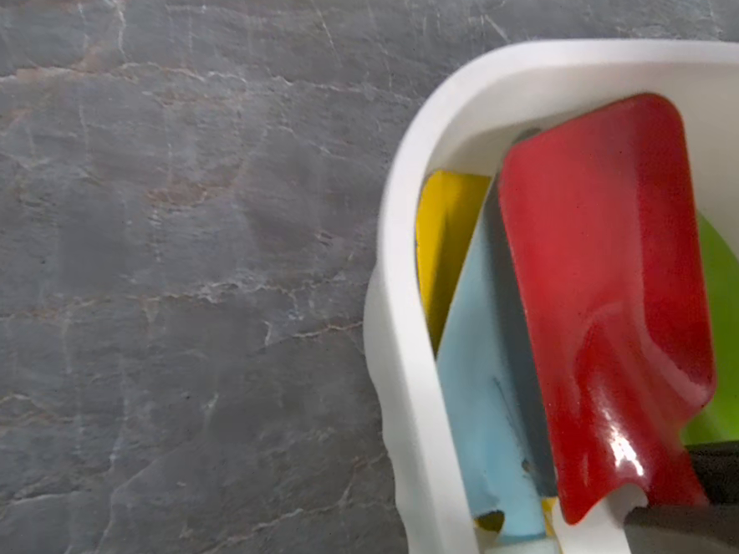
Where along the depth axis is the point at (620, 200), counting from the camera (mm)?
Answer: about 139mm
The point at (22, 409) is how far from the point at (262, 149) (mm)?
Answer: about 87mm
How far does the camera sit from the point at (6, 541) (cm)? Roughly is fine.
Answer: about 13cm
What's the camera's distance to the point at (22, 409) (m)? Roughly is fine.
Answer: about 0.14m
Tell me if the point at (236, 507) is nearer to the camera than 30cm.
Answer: yes
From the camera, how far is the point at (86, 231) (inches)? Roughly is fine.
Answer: about 6in
